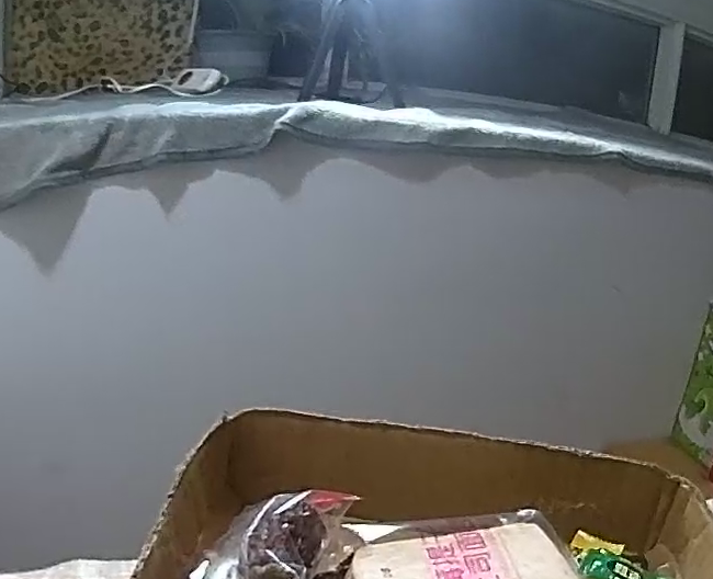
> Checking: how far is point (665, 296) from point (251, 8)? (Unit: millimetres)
898 millimetres
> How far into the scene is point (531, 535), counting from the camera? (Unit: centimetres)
30.3 centimetres
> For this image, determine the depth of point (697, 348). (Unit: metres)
0.942 metres
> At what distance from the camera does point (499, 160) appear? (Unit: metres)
0.755 metres
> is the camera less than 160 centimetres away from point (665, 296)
yes
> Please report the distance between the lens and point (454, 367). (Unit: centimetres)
82.3 centimetres
